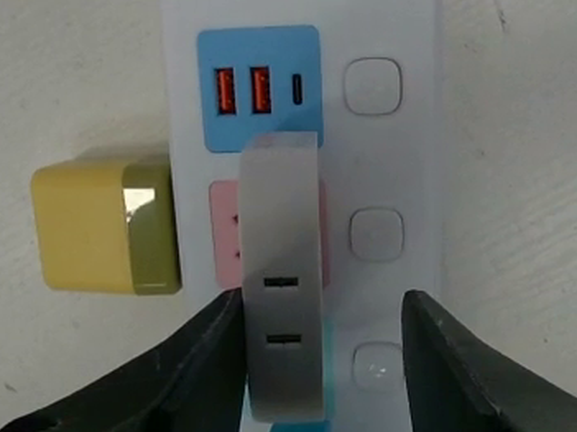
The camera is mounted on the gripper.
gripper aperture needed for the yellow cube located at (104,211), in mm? The breadth of the yellow cube located at (104,211) is about 43 mm.
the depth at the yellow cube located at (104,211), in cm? Seen from the camera, the yellow cube located at (104,211) lies at a depth of 19 cm.
